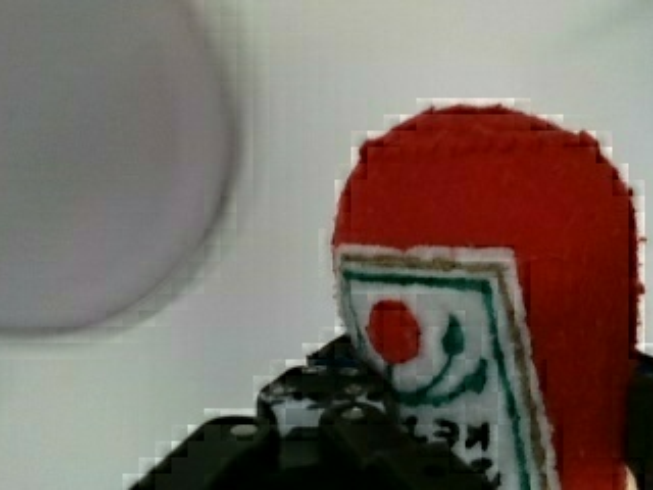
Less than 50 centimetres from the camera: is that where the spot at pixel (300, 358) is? yes
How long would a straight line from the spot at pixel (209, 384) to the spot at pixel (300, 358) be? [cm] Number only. 5.1
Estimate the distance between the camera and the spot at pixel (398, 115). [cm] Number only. 36.9
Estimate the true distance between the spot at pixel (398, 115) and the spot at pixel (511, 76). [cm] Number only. 7.4
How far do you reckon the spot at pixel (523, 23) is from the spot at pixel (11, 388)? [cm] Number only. 36.1
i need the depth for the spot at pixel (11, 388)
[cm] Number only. 34.4
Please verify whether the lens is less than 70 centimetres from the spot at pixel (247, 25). yes
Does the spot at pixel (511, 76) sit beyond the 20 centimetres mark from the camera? yes
